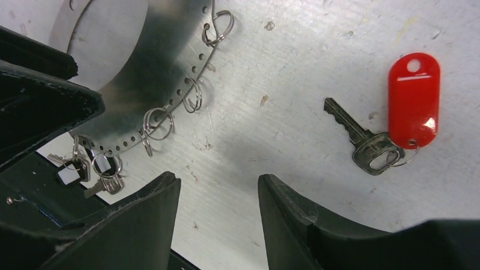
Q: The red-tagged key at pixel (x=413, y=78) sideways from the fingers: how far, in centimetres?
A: right by 9.9
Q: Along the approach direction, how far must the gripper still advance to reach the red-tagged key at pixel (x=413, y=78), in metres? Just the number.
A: 0.027
